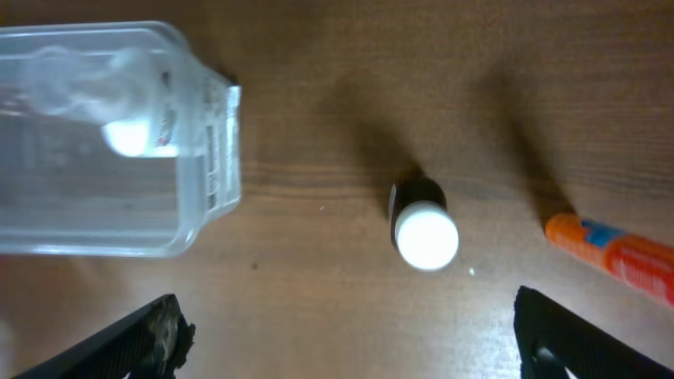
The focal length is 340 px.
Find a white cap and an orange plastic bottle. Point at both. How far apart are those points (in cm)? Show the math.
White cap: at (427, 233), depth ~ 16.4 cm
Orange plastic bottle: at (637, 259), depth ~ 17.0 cm
Difference in the image plane ~ 10.9 cm
Depth difference = 17.0 - 16.4 = 0.6 cm
Total distance = sqrt(difference in the image plane**2 + depth difference**2) = sqrt(10.9**2 + 0.6**2) = 10.9 cm
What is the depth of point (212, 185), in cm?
23.2
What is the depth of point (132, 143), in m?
0.193
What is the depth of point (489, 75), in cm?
25.6
